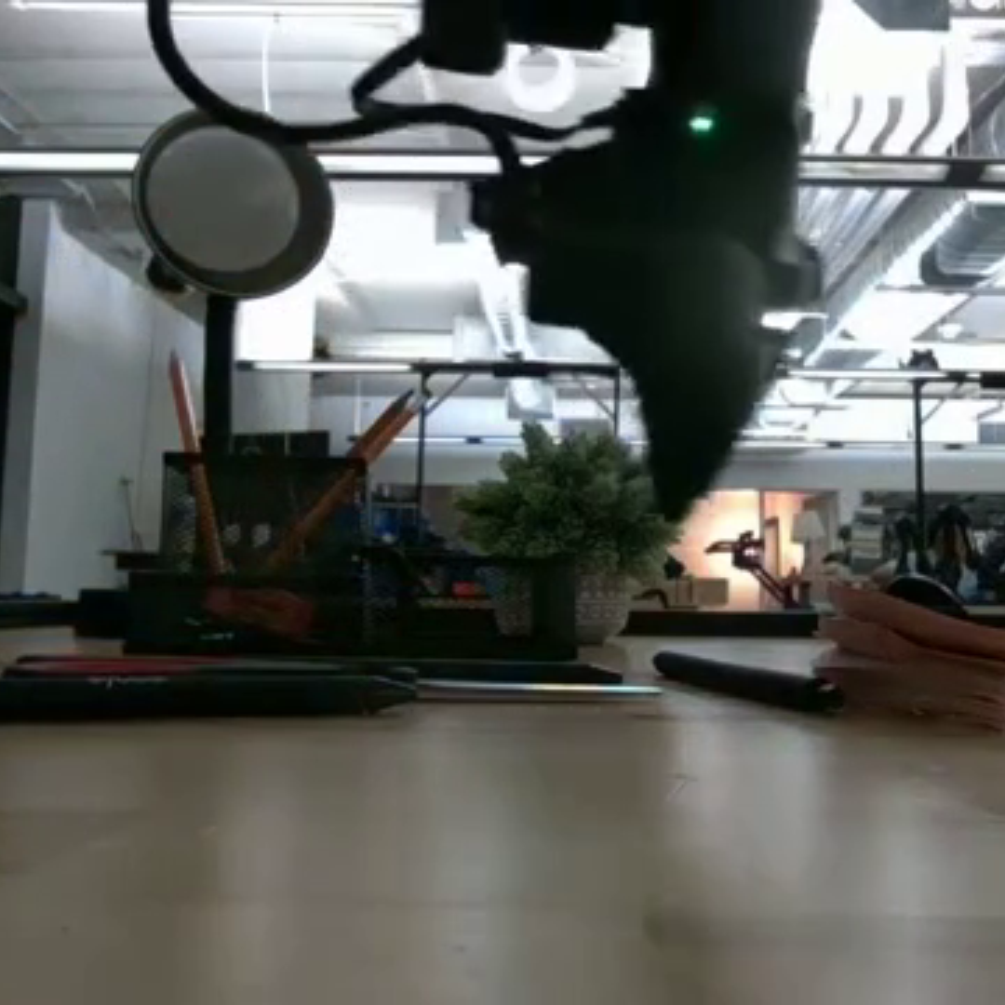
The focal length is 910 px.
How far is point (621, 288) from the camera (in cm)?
25.0
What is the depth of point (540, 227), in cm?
32.9
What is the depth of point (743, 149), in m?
0.295
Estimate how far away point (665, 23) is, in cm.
29.5
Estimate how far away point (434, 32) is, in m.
0.294
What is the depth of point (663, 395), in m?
0.324
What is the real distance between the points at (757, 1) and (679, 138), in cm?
4.5
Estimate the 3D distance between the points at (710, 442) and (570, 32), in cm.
14.2
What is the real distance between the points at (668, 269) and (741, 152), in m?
0.078
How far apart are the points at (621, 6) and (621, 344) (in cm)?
10.8
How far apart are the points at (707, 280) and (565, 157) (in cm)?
10.0
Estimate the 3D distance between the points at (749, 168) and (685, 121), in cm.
2.6
